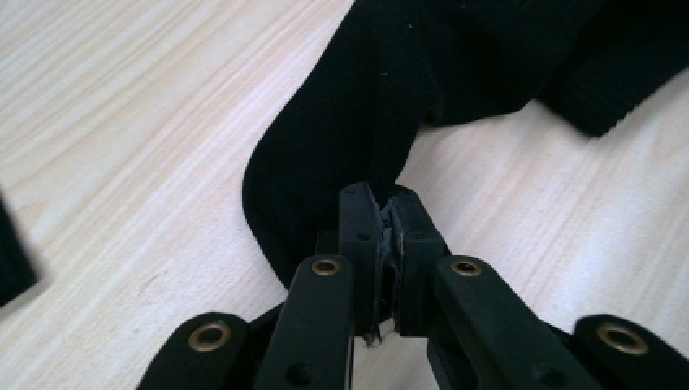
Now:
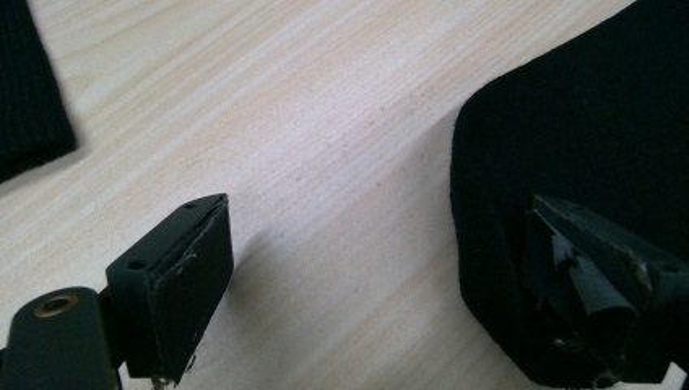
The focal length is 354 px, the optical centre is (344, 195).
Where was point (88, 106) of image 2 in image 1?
[43, 234]
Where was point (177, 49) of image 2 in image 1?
[122, 162]
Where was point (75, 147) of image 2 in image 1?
[35, 281]
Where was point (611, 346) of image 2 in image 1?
on the gripper
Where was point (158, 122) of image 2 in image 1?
[113, 242]
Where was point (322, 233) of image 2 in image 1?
hidden
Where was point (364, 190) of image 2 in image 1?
hidden
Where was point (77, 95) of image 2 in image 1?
[30, 224]
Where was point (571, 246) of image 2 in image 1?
on the gripper
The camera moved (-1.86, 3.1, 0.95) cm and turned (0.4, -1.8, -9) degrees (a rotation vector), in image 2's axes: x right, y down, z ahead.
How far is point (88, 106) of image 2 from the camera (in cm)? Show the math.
Match in image 1: (43, 234)
Lens distortion: small
Corrected for the turn = (43, 234) rotated by (-0.4, 1.8, 9) degrees = (59, 190)
Shift in y = 190 - 106 = 84 px
Pixels from centre = 190 - 195 = -5 px
Depth = (focal length * move down - pixels from centre * move ahead) / shift = (354 * 3.1 - (-5) * 0.95) / 84 = (1097.4 - (-4.75)) / 84 = 1102.15 / 84 = 13.1 cm
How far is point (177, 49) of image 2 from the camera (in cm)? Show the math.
Match in image 1: (122, 162)
Lens distortion: small
Corrected for the turn = (122, 162) rotated by (-0.4, 1.8, 9) degrees = (145, 132)
Shift in y = 132 - 49 = 83 px
Pixels from centre = 132 - 195 = -63 px
Depth = (focal length * move down - pixels from centre * move ahead) / shift = (354 * 3.1 - (-63) * 0.95) / 83 = (1097.4 - (-59.85)) / 83 = 1157.25 / 83 = 13.9 cm
